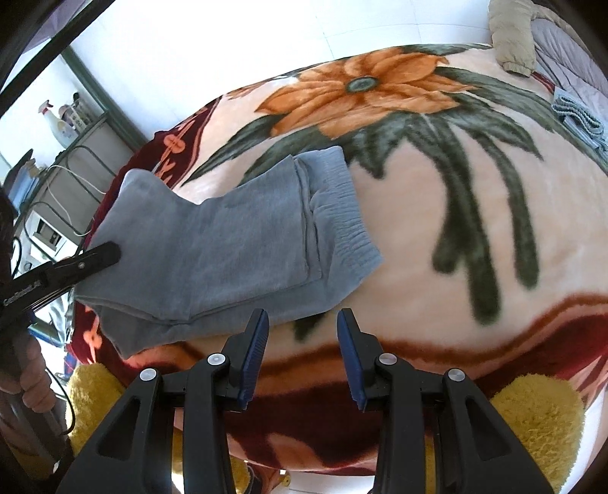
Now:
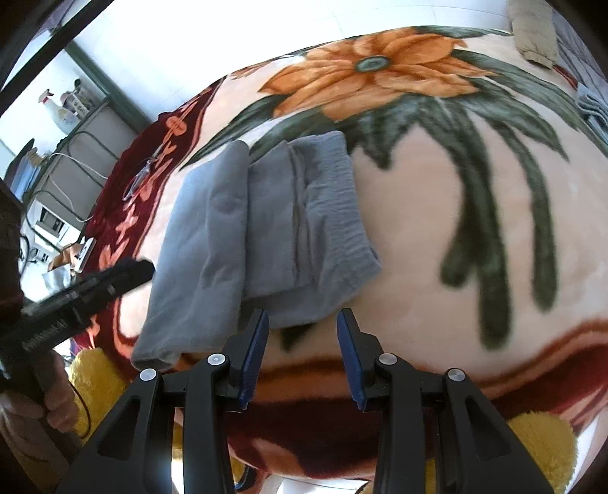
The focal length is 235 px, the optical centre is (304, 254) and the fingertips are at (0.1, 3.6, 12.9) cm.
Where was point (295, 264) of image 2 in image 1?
[306, 261]
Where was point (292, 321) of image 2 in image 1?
[305, 312]
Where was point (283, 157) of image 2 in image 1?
[289, 170]
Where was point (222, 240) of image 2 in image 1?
[235, 244]
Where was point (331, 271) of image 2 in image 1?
[340, 264]
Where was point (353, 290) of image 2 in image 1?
[360, 279]
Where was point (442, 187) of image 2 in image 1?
[429, 191]
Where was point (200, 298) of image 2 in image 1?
[210, 299]
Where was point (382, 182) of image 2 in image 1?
[377, 190]
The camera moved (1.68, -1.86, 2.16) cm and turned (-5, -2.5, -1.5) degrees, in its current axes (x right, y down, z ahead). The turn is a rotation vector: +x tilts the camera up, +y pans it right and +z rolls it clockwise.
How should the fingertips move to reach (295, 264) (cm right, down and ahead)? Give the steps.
Match in image 1: (306, 261)
Lens distortion: small
With the camera's turn undone = (306, 261) rotated by (5, 2.5, 1.5) degrees = (316, 241)
Shift in y = 241 - 264 = -23 px
Pixels from centre = 241 - 254 = -13 px
Depth = (focal length × move down - pixels from centre × move ahead) / shift = (235 × (-1.86) - (-13) × 2.16) / (-23) = (-437.1 - (-28.08)) / (-23) = -409.02 / (-23) = 17.8 cm
Right of the camera = (x - centre x) × depth / focal length = (295 - 304) × 17.8 / 235 = -0.7 cm
Down from the camera = (y - centre y) × depth / focal length = (264 - 254) × 17.8 / 235 = 0.8 cm
From the fingertips = (right, down, depth) - fingertips = (-0.7, 0.8, 17.8) - (0.1, 3.6, 12.9) = (-0.8, -2.8, 4.9) cm
Would the fingertips close on that exact spot? no
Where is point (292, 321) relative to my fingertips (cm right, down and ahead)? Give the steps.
Match in image 1: (305, 312)
Lens distortion: small
With the camera's turn undone = (305, 312) rotated by (5, 2.5, 1.5) degrees = (314, 291)
Shift in y = 291 - 321 = -30 px
Pixels from centre = 291 - 254 = 37 px
Depth = (focal length × move down - pixels from centre × move ahead) / shift = (235 × (-1.86) - 37 × 2.16) / (-30) = (-437.1 - 79.92) / (-30) = -517.02 / (-30) = 17.2 cm
Right of the camera = (x - centre x) × depth / focal length = (292 - 304) × 17.2 / 235 = -0.9 cm
Down from the camera = (y - centre y) × depth / focal length = (321 - 254) × 17.2 / 235 = 4.9 cm
From the fingertips = (right, down, depth) - fingertips = (-0.9, 4.9, 17.2) - (0.1, 3.6, 12.9) = (-1.0, 1.3, 4.3) cm
Would the fingertips close on that exact spot? no
